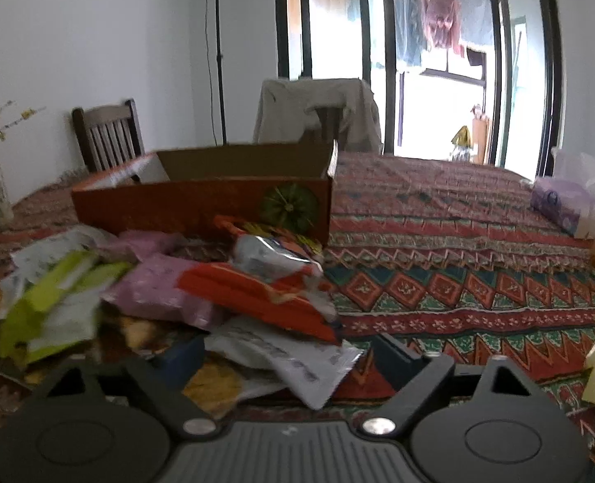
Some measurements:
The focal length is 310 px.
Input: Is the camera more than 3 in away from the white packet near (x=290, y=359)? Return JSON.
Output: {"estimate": true}
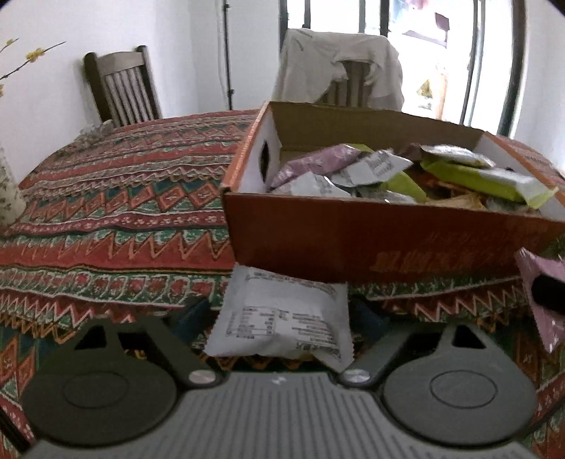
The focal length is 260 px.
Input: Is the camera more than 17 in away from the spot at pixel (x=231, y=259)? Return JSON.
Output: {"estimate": false}
